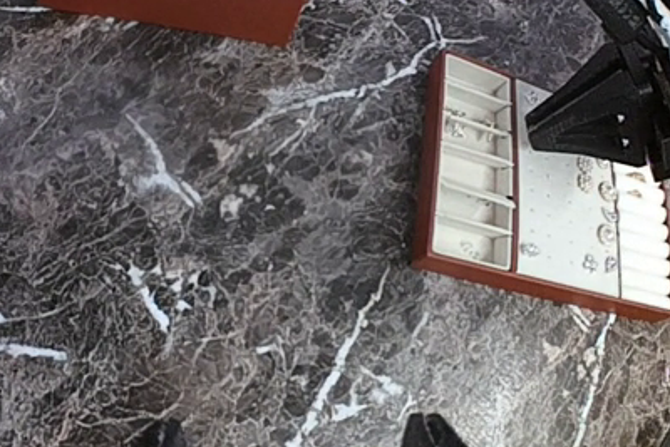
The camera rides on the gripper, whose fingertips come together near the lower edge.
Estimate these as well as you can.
<question>whats the distance to the box seen at x=560, y=228 from the gripper fingers</question>
<answer>12.1 inches.</answer>
